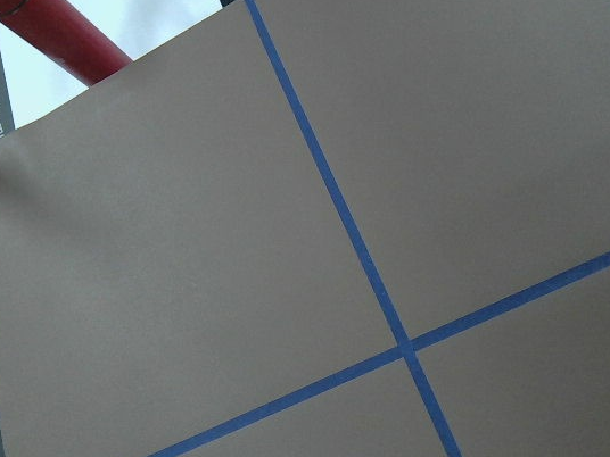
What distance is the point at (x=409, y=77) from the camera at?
That's 48.2 cm.
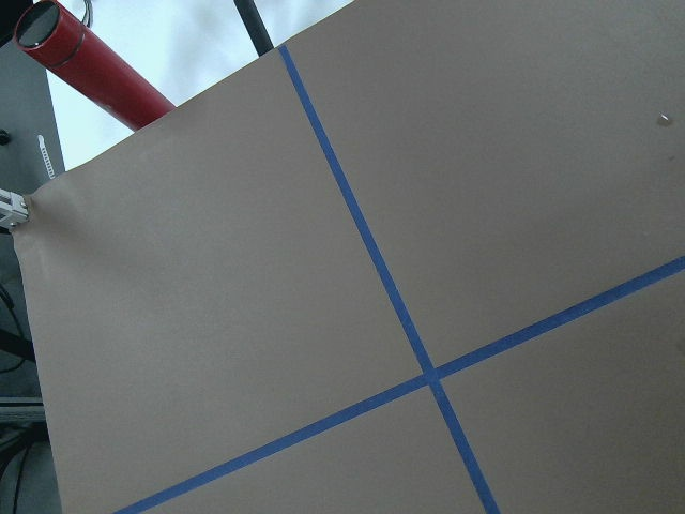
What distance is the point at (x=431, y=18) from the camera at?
That's 51.6 cm.
